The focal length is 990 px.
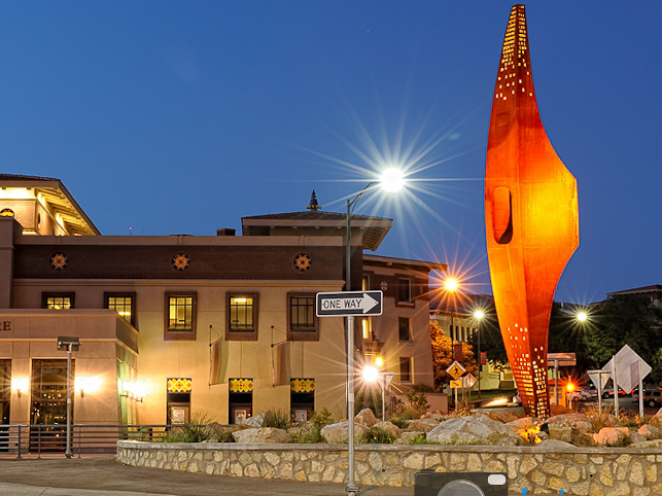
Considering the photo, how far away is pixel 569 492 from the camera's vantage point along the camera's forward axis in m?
15.9

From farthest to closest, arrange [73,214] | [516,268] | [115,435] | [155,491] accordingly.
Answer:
[73,214] → [115,435] → [516,268] → [155,491]

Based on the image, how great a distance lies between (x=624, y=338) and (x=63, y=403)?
4760cm

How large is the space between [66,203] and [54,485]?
45.5 metres

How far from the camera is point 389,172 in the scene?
27379 millimetres

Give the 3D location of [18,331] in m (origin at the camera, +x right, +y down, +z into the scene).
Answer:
(-13.96, 3.75, 43.54)

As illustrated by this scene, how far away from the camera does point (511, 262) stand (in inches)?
1078

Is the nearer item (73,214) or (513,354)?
(513,354)

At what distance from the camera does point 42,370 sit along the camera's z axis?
1726 inches

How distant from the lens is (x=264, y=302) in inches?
2055

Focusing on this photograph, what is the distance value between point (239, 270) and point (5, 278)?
12.0 metres

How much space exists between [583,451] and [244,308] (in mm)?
37086

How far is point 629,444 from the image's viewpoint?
17257 millimetres

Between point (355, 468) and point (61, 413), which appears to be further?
point (61, 413)

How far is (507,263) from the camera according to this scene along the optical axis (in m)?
27.6

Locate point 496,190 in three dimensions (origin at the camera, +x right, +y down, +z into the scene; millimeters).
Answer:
(4605, -1590, 27676)

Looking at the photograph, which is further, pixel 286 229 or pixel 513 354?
pixel 286 229

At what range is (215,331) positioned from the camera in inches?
2024

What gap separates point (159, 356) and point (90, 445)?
10.6m

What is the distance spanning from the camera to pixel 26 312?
43890 mm

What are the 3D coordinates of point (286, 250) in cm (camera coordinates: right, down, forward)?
(-238, 14, 5282)

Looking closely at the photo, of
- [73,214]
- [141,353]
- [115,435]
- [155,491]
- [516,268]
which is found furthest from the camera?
[73,214]

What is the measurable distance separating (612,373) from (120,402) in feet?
76.8
